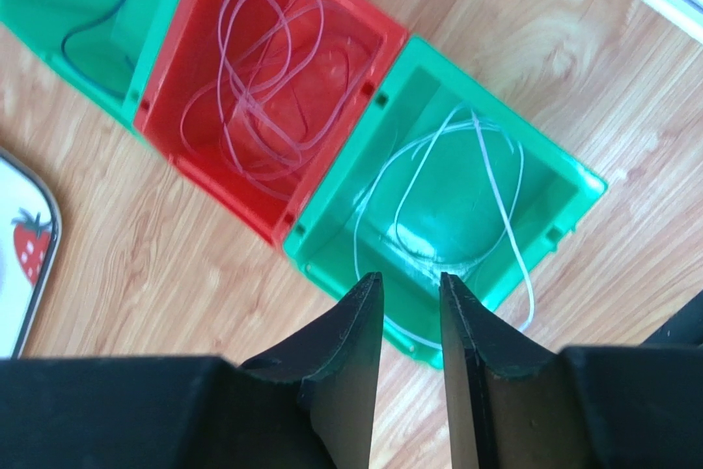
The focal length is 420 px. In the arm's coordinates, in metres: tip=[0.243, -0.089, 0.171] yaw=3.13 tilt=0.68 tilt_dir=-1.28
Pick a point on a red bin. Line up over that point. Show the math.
Red bin: at (215, 137)
Where the gripper would land: (465, 206)
Error right in the picture: about -0.189 m
Error up in the picture: about 0.050 m
Picture right, in the arm's axes = (cos(yaw), sin(yaw)) = (cos(3.13), sin(3.13)) = (-1.000, 0.012)
Picture up, in the arm's axes = (-sin(yaw), cos(yaw)) = (-0.012, -1.000)
Move = error right * picture right + error up * picture up = -0.189 * (-1.000, 0.012) + 0.050 * (-0.012, -1.000) = (0.188, -0.052) m
New position = tip + move = (0.243, -0.089) + (0.188, -0.052) = (0.431, -0.141) m
Length of the move = sqrt(0.188^2 + (-0.052)^2) = 0.195 m
Already lined up (within 0.02 m)? 0.195 >= 0.02, so no
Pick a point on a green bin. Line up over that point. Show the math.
Green bin: at (444, 236)
Where the gripper would land: (465, 206)
Error right in the picture: about -0.016 m
Error up in the picture: about -0.023 m
Picture right, in the arm's axes = (cos(yaw), sin(yaw)) = (cos(3.13), sin(3.13)) = (-1.000, 0.012)
Picture up, in the arm's axes = (-sin(yaw), cos(yaw)) = (-0.012, -1.000)
Move = error right * picture right + error up * picture up = -0.016 * (-1.000, 0.012) + (-0.023) * (-0.012, -1.000) = (0.016, 0.023) m
New position = tip + move = (0.243, -0.089) + (0.016, 0.023) = (0.259, -0.066) m
Length of the move = sqrt(0.016^2 + 0.023^2) = 0.028 m
Already lined up (within 0.02 m)? 0.028 >= 0.02, so no
